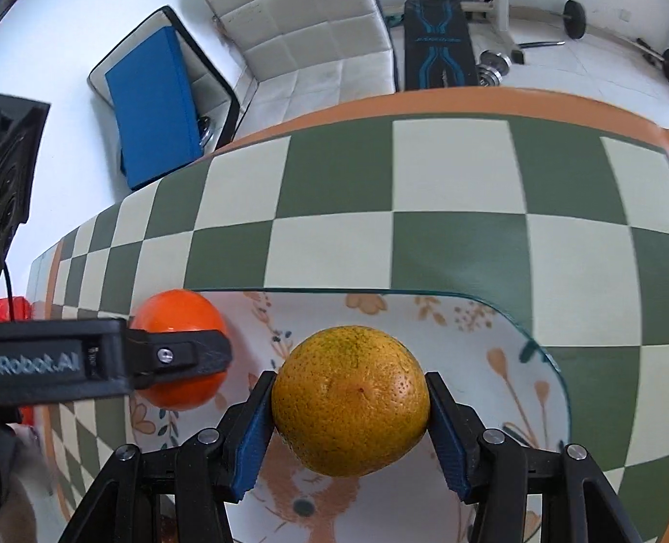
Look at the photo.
- Point to a yellow-green orange, then give the depth in inches. If something is missing from the image, reply null.
= (x=350, y=400), 3.3 inches
- Work out how far the point at (x=478, y=91) is from the camera's viewpoint. (Unit: inches)
= 6.8
